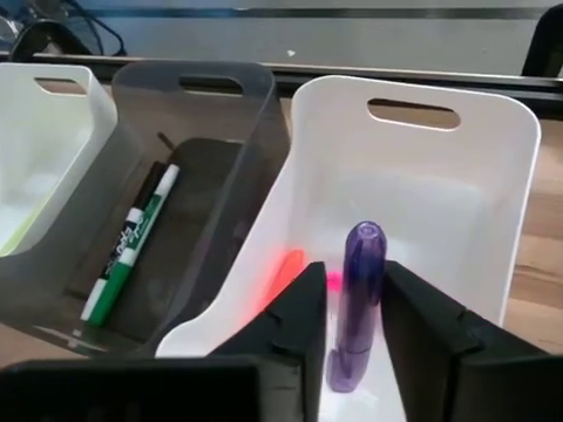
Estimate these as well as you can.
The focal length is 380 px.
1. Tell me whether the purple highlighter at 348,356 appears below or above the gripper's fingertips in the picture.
below
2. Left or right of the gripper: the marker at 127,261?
left
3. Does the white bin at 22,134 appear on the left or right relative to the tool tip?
left
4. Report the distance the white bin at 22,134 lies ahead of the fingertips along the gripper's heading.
27.3 cm
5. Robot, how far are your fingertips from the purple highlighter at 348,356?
2.9 cm
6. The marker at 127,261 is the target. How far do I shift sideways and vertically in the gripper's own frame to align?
15.7 cm left, 8.1 cm down
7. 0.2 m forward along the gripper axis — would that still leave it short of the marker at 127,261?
no
